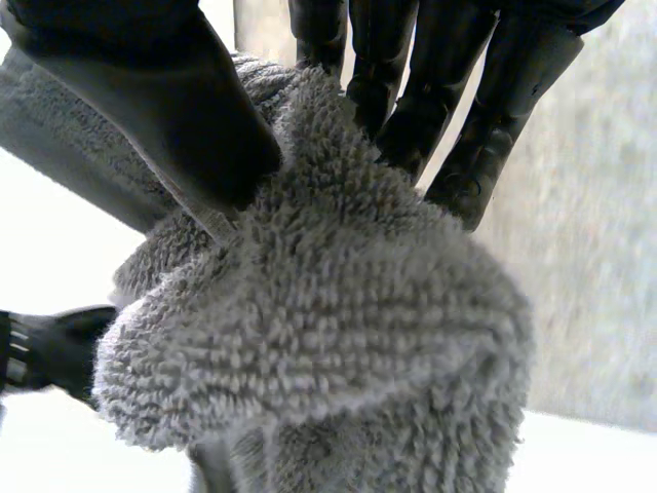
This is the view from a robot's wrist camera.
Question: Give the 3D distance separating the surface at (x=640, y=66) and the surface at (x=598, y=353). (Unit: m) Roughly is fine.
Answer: About 0.41 m

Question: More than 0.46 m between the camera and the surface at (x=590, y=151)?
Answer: Yes

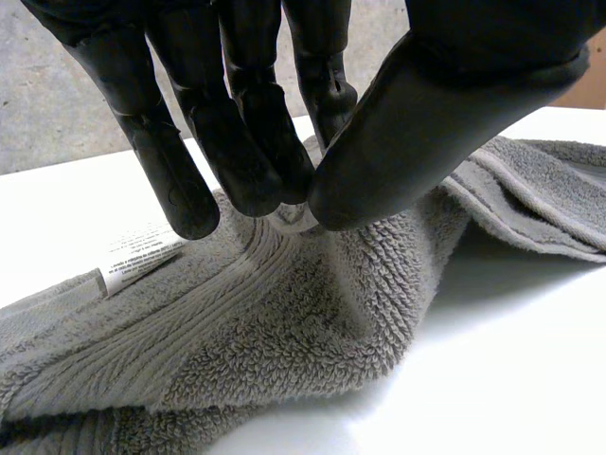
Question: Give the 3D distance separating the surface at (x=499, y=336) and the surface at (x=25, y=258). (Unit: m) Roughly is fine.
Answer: About 0.36 m

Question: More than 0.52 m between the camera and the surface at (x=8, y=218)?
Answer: No

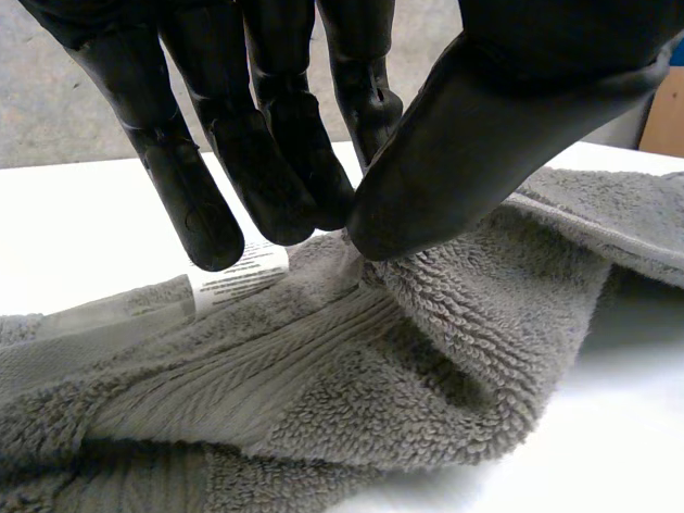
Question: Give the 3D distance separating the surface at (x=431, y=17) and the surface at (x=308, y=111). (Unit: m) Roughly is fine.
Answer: About 0.78 m

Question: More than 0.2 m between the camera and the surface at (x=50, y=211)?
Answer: Yes

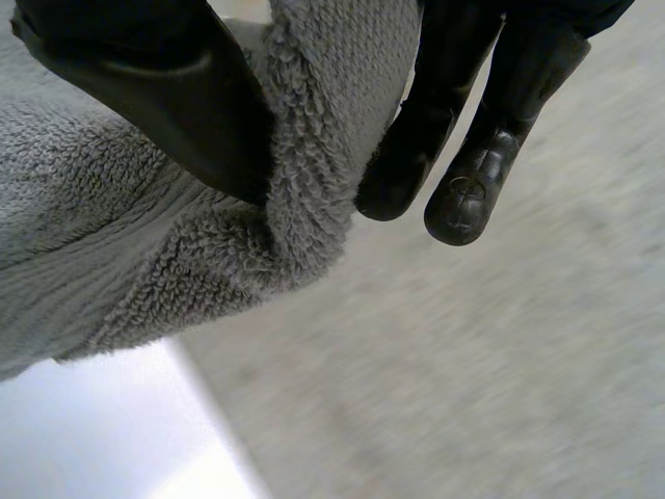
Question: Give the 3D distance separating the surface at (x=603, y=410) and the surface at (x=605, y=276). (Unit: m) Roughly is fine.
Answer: About 0.16 m

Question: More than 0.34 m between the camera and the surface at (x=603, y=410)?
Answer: Yes

